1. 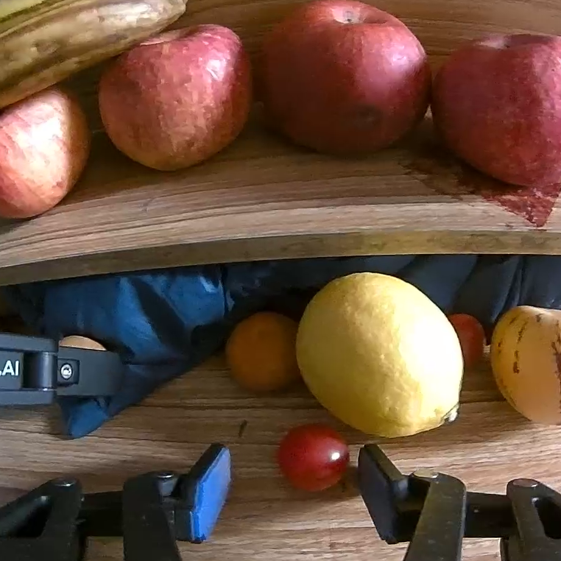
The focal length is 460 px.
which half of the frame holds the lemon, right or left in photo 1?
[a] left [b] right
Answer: b
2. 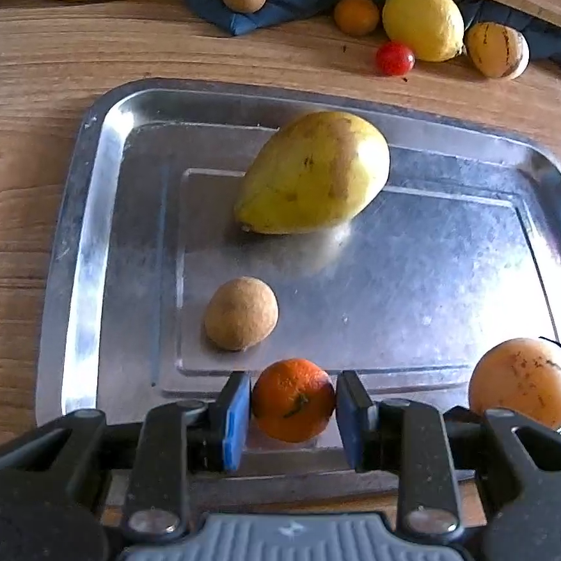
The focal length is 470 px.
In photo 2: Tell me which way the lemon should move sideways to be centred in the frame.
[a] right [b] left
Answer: b
